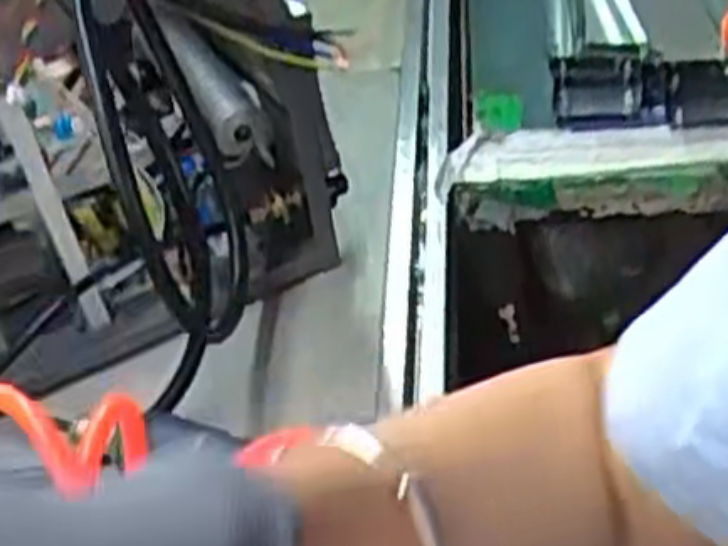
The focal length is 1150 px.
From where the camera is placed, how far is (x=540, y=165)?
31.45 inches

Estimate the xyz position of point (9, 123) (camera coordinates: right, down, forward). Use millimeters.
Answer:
(-201, -84, 687)

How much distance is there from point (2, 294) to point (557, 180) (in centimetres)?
37.4

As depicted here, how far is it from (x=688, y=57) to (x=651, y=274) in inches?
14.13

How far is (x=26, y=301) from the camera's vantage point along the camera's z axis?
0.758 meters

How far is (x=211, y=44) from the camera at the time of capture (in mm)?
734

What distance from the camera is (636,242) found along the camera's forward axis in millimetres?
1091

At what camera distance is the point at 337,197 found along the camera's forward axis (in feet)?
2.616

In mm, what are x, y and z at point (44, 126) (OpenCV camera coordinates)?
(-192, -87, 725)

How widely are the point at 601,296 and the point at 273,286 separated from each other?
0.486m

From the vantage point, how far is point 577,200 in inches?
31.31

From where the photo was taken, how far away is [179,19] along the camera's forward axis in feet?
2.284

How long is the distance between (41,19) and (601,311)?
68.6cm

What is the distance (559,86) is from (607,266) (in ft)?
1.050

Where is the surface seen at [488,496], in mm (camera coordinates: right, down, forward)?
(37, 67, 336)

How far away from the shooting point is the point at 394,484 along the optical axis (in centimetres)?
30.2

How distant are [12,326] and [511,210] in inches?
13.36

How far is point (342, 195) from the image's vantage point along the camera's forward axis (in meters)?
0.798
